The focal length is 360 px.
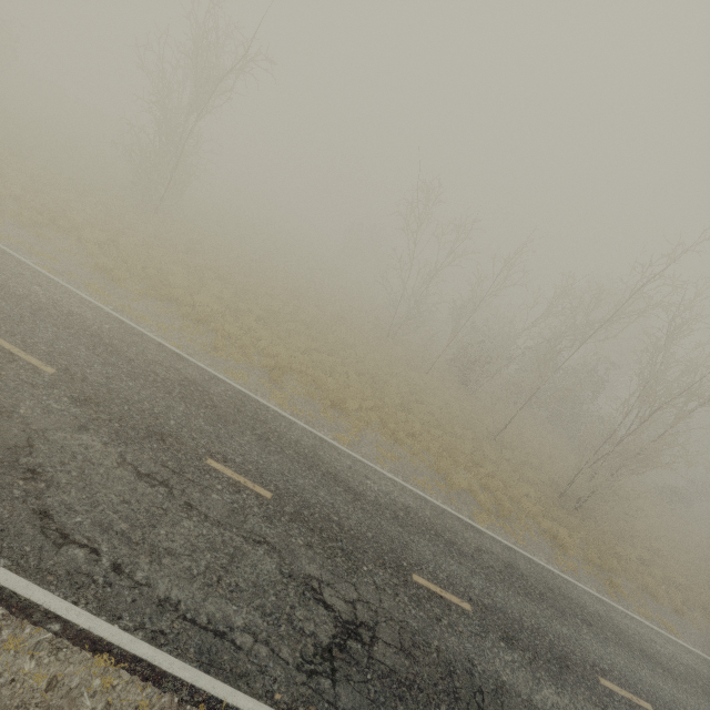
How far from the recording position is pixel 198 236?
23359 mm

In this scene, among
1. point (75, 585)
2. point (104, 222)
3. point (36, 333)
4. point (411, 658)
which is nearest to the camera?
point (75, 585)

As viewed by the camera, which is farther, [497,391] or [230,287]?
[497,391]

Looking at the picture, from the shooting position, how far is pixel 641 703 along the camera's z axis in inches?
372

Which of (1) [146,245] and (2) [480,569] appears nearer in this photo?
(2) [480,569]

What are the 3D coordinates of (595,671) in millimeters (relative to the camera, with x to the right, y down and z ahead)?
(6443, 8497, 9523)

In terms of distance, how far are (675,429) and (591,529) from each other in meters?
22.0

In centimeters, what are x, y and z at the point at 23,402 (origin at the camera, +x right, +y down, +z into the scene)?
(-681, 97, 730)

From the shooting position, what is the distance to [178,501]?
728cm

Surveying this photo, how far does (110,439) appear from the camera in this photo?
7629 mm

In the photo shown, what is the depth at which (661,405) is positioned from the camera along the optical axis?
15.4m

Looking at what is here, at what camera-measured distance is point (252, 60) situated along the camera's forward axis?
1741cm

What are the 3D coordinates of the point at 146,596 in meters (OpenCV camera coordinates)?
(-3.37, 3.91, 5.75)

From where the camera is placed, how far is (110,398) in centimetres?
852

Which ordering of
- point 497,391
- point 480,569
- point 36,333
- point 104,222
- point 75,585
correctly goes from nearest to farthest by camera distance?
point 75,585 → point 36,333 → point 480,569 → point 104,222 → point 497,391

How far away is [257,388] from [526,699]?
10.8 metres

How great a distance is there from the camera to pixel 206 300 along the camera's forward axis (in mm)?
15719

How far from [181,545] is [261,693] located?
2.72 metres

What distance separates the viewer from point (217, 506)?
7.67 m

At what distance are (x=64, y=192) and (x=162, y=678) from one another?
2153cm
